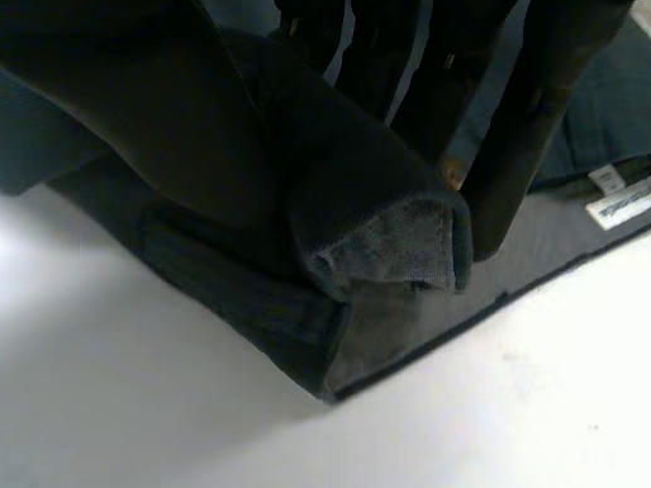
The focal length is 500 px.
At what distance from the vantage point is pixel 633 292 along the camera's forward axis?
0.259m

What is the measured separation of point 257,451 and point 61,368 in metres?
0.055

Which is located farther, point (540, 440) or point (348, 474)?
point (540, 440)

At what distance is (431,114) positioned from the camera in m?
0.142

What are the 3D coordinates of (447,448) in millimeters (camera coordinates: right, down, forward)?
(39, 66, 160)

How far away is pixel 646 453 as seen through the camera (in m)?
0.200

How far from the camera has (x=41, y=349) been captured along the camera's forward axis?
123 millimetres

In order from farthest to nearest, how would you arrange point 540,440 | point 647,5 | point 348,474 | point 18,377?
point 647,5
point 540,440
point 348,474
point 18,377

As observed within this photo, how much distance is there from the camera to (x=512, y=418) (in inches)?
7.02

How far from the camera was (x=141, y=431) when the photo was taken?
12.3cm

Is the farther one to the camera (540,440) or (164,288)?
(540,440)

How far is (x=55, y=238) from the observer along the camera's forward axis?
5.48 inches

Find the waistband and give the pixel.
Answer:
(386, 227)

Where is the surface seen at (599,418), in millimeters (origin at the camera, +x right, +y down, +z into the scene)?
(109, 70, 198)

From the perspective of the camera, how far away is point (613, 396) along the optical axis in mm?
210

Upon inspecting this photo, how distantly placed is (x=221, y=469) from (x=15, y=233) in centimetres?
8.5

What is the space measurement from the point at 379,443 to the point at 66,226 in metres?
0.112

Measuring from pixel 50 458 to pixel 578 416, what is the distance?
0.597 feet
